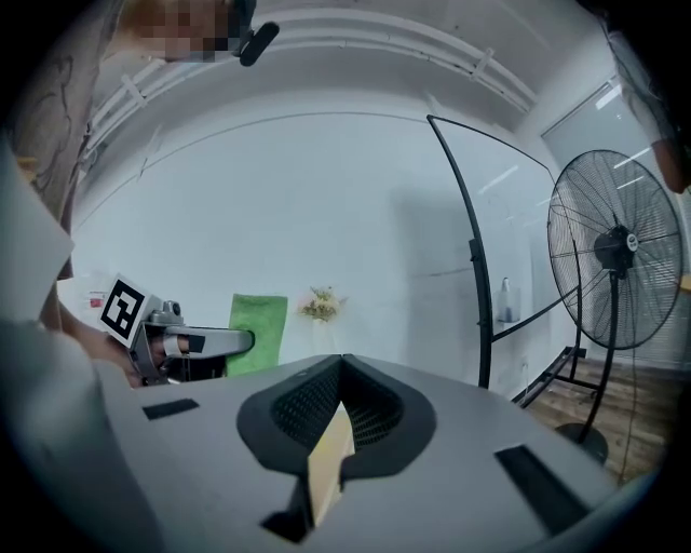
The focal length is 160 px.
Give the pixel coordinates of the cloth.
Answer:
(256, 333)

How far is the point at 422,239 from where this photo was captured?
754mm

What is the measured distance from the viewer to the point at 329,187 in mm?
746

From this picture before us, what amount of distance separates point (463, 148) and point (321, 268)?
1.415 meters

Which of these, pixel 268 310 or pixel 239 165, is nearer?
pixel 268 310

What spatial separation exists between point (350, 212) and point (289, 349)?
671 mm

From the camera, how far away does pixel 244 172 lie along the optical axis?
0.719m

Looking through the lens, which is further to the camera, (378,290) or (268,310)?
(378,290)

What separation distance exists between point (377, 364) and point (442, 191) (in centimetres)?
104.9

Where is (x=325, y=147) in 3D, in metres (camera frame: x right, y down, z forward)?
(-0.113, -0.722, 0.780)

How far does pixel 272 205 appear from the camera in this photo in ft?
2.324

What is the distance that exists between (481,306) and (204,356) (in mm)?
646

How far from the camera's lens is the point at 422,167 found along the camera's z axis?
0.821 m

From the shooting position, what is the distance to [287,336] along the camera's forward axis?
2.102ft

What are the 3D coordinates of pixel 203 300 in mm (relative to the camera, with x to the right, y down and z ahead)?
(-669, 122, 621)

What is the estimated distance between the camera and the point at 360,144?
80.4cm

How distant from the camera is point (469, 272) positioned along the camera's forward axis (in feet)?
2.484

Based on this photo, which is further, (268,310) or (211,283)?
(211,283)
